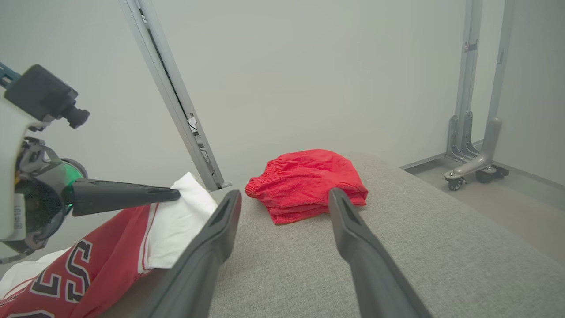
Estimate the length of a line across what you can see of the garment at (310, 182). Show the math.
True span ~ 15.5 cm
Opposite edges: (251, 197), (356, 172)
Span in pixels = sqrt((356 - 251)**2 + (197 - 172)**2) = 108 px
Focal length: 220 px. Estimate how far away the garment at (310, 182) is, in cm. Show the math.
Depth = focal length * true span / span in pixels = 220 * 15.5 / 108 = 31.6 cm
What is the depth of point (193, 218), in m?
0.213
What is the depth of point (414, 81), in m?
0.786
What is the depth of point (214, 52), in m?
0.631
